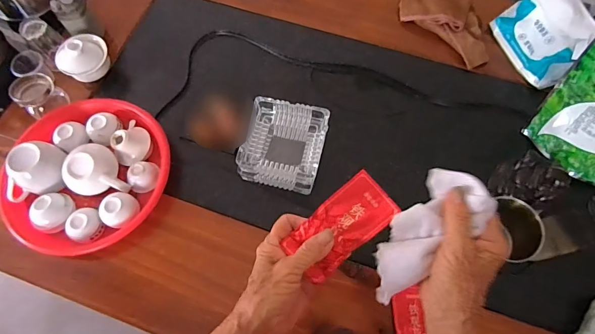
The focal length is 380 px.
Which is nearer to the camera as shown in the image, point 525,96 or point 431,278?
point 431,278

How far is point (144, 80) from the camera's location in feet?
2.276

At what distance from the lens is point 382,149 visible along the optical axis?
2.085 ft

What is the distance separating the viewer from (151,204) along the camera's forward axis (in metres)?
0.565

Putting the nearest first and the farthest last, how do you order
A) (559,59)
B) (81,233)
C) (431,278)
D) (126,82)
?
(431,278), (81,233), (559,59), (126,82)

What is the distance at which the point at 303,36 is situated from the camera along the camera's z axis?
0.718m

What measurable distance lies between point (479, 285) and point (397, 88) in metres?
0.433

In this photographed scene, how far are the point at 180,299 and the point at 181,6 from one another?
0.552m

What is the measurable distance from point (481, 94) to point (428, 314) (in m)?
0.484

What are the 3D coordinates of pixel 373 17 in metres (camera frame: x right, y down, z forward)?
(0.147, -0.290, 0.729)

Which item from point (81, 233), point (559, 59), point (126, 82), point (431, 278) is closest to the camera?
point (431, 278)

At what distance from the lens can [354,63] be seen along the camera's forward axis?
2.280 ft

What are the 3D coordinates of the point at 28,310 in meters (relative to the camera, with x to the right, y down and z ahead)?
(-0.883, 0.471, 1.233)

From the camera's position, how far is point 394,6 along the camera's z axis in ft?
2.393

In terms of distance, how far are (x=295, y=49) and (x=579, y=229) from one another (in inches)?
21.70

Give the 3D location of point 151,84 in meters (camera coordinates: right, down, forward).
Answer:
(-0.268, -0.152, 0.689)

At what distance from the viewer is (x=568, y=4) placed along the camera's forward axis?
601mm

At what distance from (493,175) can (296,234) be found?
1.271 feet

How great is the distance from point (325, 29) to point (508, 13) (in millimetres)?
332

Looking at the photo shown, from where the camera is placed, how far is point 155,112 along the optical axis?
2.185 feet

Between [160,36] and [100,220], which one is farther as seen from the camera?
[160,36]

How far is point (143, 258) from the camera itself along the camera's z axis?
0.575m

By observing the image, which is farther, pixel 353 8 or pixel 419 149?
pixel 353 8
